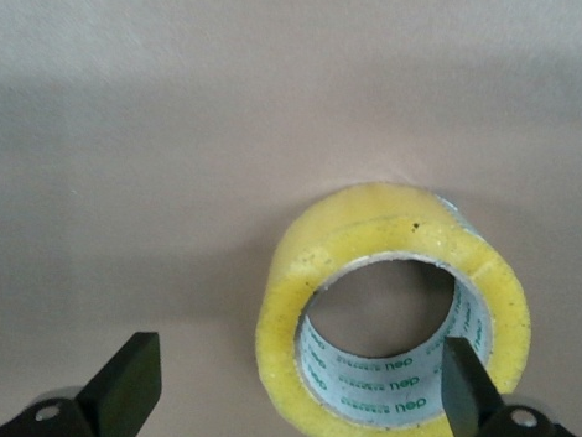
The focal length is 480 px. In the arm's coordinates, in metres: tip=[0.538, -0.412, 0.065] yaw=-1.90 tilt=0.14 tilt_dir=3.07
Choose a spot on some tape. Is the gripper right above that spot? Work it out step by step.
Tape: pixel (304, 301)
Spot straight below the gripper: (303, 333)
Gap right in the image ~ 0.001 m
Gap up in the image ~ 0.014 m
Image right, in the arm's axes = (cos(yaw), sin(yaw)) = (cos(-1.90), sin(-1.90)) = (-0.323, -0.946)
Image up, in the arm's axes = (-sin(yaw), cos(yaw)) = (0.946, -0.323)
Move = gap right * image right + gap up * image up = 0.001 * (-0.323, -0.946) + 0.014 * (0.946, -0.323) = (0.013, -0.005) m
Goal = tip + move = (0.538, -0.412) + (0.013, -0.005) = (0.551, -0.417) m
Distance to move = sqrt(0.013**2 + (-0.005)**2) = 0.014 m
Lined up (within 0.02 m)? 0.014 < 0.02, so yes
